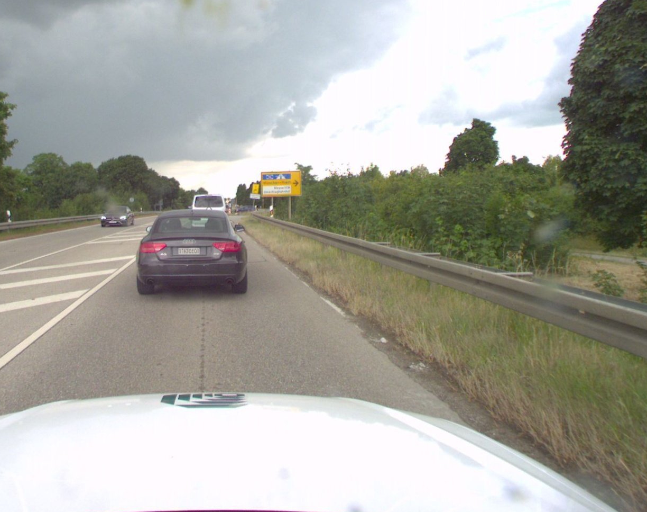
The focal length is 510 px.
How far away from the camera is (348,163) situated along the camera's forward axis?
22825mm

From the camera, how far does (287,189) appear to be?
3111 cm

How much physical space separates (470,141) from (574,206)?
2704 cm

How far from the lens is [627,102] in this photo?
10.7m

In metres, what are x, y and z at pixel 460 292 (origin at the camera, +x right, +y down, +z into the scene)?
(1.47, 0.38, 6.58)

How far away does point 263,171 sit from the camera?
3080 cm

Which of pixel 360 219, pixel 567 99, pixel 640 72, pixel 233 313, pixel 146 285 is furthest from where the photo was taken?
pixel 360 219

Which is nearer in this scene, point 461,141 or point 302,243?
point 302,243

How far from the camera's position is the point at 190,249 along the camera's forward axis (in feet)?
24.5

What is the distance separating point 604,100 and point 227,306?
8.16 meters

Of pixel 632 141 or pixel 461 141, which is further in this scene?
pixel 461 141

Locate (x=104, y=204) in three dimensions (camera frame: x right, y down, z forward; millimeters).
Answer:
(-23517, -5216, 51295)

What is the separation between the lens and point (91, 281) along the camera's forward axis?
30.5 ft

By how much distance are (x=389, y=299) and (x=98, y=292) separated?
15.5 ft

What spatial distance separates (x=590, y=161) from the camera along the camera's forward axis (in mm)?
11181

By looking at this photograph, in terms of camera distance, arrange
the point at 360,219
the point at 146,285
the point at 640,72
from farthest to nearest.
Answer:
the point at 360,219, the point at 640,72, the point at 146,285

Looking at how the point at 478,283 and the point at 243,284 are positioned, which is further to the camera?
the point at 243,284

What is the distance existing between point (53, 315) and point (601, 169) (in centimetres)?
1006

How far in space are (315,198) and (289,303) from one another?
61.4 ft

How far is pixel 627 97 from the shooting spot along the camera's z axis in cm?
1072

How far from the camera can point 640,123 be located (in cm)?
1055

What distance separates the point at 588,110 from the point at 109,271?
10.2m

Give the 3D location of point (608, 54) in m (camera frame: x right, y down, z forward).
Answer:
(5.10, -3.75, 10.80)
